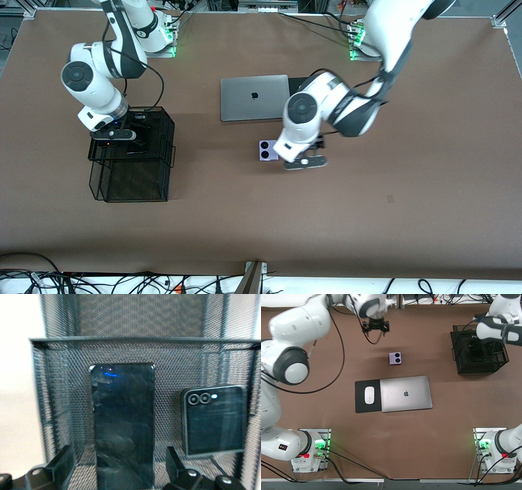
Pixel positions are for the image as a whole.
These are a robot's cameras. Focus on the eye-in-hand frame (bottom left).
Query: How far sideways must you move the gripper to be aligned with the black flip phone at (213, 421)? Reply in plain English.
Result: About 10.7 cm to the right.
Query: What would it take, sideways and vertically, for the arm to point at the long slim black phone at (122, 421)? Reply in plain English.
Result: About 0.1 cm to the right and 2.6 cm up.
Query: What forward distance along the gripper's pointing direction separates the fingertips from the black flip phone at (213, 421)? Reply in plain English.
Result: 2.1 cm or so.
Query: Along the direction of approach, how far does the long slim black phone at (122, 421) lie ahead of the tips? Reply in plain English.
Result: Around 1.7 cm forward.
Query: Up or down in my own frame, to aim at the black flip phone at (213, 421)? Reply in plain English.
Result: Up, in the camera frame.
